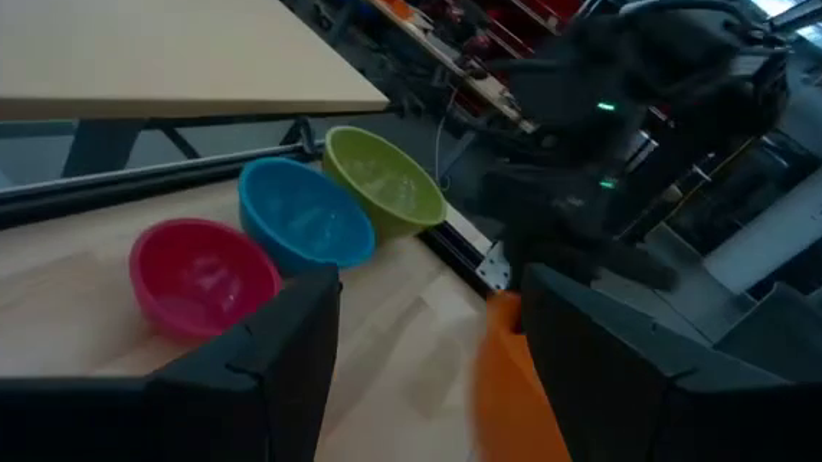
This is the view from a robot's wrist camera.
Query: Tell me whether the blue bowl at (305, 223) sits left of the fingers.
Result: Yep
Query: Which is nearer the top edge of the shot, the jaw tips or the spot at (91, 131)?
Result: The spot at (91, 131)
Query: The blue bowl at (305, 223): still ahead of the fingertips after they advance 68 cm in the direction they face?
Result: Nope
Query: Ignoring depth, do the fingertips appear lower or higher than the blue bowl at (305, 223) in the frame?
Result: Lower
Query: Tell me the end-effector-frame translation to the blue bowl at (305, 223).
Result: Left 11.3 cm, down 13.8 cm and forward 38.3 cm
